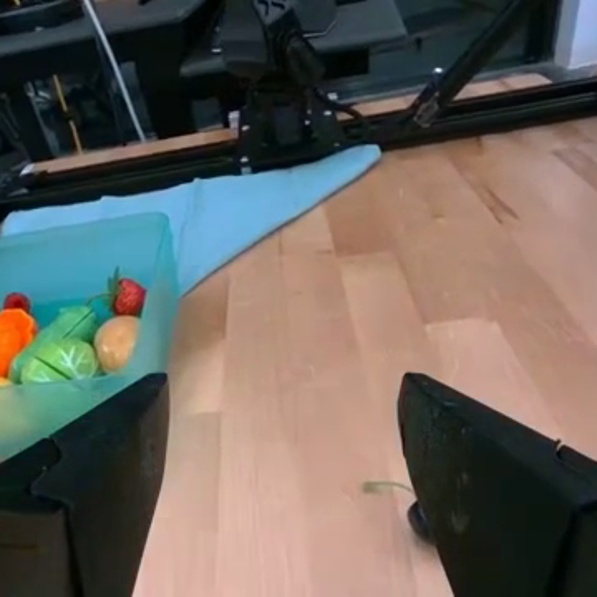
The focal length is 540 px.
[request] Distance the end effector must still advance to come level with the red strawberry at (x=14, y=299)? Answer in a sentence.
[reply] The forward offset of the red strawberry at (x=14, y=299) from the gripper's fingertips along the gripper's pointing direction is 33 cm.
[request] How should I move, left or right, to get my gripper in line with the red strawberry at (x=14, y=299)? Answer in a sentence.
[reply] The lateral correction needed for the red strawberry at (x=14, y=299) is to the left.
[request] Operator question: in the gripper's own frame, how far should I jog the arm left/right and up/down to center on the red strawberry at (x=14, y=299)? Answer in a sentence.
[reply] The in-plane displacement from the gripper axis to the red strawberry at (x=14, y=299) amounts to 20 cm left and 10 cm down.
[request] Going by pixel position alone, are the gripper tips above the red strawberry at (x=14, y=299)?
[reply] No.
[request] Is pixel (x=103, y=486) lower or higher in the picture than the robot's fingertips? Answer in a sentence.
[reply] In the picture, pixel (x=103, y=486) appears lower than the robot's fingertips.
